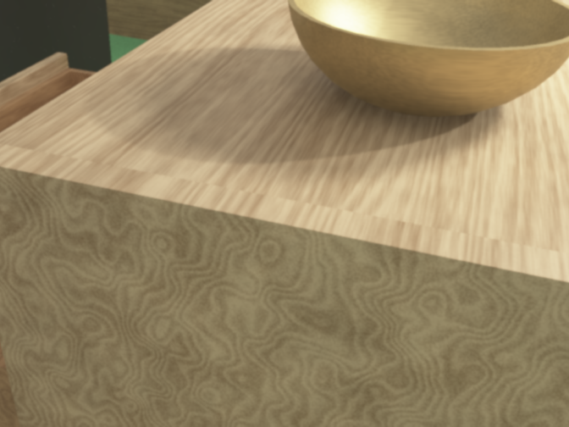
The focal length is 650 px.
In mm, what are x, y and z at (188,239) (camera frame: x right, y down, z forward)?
(-34, 9, 232)

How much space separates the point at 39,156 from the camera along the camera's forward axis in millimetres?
249

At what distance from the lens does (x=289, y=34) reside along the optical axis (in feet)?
1.322

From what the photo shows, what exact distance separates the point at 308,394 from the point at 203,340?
0.046 meters

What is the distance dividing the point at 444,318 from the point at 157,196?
4.19 inches

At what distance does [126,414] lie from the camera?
0.965 ft

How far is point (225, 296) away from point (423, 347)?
0.073 meters

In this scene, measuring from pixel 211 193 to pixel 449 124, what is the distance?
123mm

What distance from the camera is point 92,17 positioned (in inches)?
42.06

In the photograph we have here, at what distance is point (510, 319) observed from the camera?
211 mm

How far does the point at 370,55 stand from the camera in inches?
10.25

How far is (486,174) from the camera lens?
0.841 feet

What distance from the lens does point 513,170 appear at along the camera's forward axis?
261mm

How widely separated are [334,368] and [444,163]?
0.300ft

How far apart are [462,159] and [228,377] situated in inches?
5.09

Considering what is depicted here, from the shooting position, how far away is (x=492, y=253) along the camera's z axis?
20.9cm

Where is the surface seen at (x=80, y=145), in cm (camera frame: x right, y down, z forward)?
(-8.2, -2.8, 26.0)

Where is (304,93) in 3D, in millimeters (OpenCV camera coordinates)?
(10, -59, 320)
